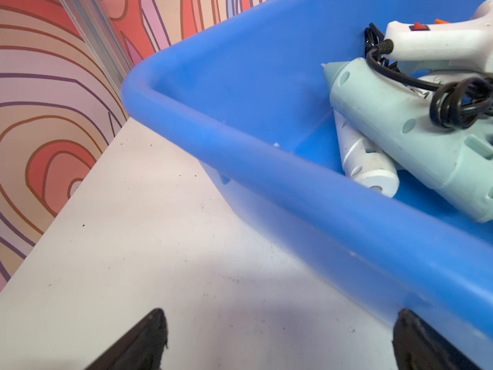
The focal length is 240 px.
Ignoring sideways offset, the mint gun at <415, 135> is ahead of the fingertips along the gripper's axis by 8.9 centimeters.
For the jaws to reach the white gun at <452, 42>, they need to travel 14.0 centimeters right, 10.0 centimeters up and 15.7 centimeters forward.
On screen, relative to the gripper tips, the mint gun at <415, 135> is higher.
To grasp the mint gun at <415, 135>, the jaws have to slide right.
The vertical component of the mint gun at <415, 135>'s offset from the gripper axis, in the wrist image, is 4.8 centimeters up.
